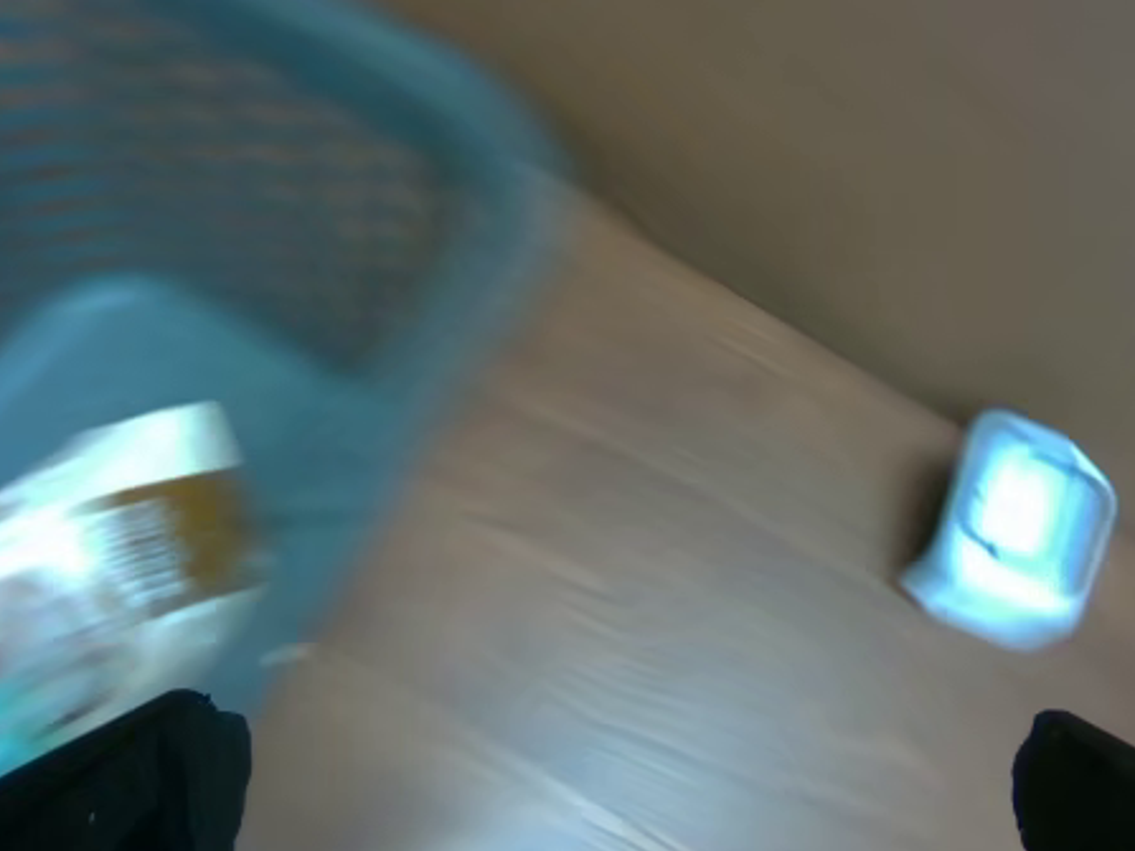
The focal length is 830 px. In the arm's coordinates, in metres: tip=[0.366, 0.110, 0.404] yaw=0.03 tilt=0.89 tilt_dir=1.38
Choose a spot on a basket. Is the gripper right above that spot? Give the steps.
Basket: pixel (179, 196)
Spot straight below the gripper: (429, 790)
Error right in the picture: about -0.160 m
Error up in the picture: about 0.277 m
Picture right, in the arm's axes = (cos(yaw), sin(yaw)) = (cos(0.03), sin(0.03)) = (1.000, 0.030)
Picture up, in the arm's axes = (-sin(yaw), cos(yaw)) = (-0.030, 1.000)
Move = error right * picture right + error up * picture up = -0.160 * (1.000, 0.030) + 0.277 * (-0.030, 1.000) = (-0.168, 0.272) m
Goal = tip + move = (0.366, 0.110) + (-0.168, 0.272) = (0.198, 0.382) m
Length of the move = sqrt((-0.168)^2 + 0.272^2) = 0.320 m
Lined up (within 0.02 m)? 0.320 >= 0.02, so no
